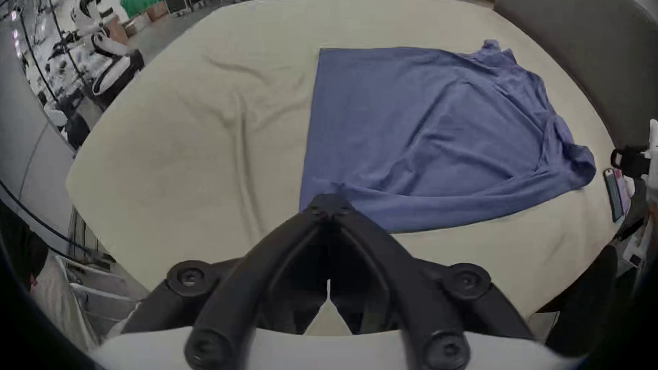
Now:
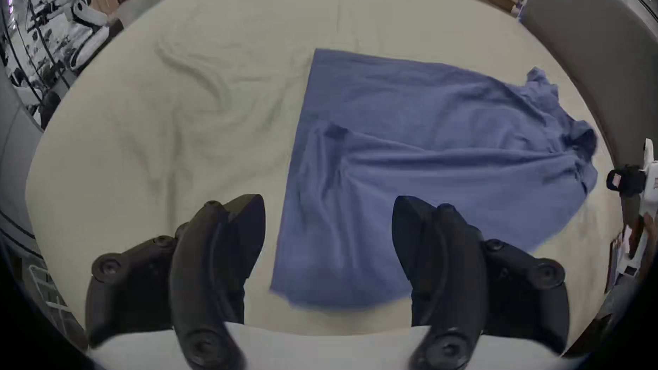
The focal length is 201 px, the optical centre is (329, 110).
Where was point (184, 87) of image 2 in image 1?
[240, 77]
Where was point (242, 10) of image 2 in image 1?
[265, 31]
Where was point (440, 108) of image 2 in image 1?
[399, 70]
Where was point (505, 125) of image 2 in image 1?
[451, 76]
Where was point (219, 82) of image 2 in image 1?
[264, 72]
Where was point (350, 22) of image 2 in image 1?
[342, 32]
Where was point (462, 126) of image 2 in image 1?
[414, 78]
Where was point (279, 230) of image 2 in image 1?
[310, 129]
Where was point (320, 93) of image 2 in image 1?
[326, 70]
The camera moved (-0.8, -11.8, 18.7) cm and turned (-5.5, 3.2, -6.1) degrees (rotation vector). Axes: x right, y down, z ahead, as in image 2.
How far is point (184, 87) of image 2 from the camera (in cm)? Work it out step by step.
Same point in image 1: (240, 77)
Lens distortion: too large to triangulate
Depth ≈ 26.8 cm
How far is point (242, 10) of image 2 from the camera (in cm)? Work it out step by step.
Same point in image 1: (265, 31)
Lens distortion: too large to triangulate
Depth ≈ 45.0 cm
